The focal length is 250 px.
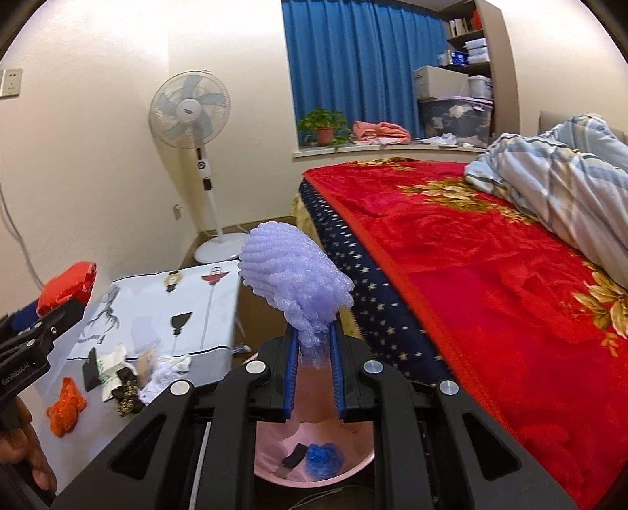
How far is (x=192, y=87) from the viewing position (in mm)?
935

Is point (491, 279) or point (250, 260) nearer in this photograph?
point (250, 260)

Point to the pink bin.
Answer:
(354,466)

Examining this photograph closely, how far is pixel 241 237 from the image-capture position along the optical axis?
1571 millimetres

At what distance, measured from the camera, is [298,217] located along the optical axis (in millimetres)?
996

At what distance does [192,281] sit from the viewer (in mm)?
595

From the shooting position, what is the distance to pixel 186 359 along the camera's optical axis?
1.186 feet

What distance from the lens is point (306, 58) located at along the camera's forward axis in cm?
172.3

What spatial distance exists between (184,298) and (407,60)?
2.674m

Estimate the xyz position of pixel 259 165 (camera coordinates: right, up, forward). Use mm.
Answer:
(-353, 586, 1518)

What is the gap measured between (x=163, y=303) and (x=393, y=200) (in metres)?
0.622

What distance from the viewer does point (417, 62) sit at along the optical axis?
177.6cm

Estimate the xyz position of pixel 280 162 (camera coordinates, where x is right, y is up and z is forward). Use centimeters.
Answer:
(-21.6, 60.6, 154.2)

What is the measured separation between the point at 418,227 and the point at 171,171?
1.396 metres

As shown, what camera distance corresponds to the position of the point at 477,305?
0.240 metres

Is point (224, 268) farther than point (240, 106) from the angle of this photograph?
No

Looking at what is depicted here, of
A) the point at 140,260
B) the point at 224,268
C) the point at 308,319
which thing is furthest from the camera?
the point at 140,260

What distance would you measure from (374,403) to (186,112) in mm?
1346
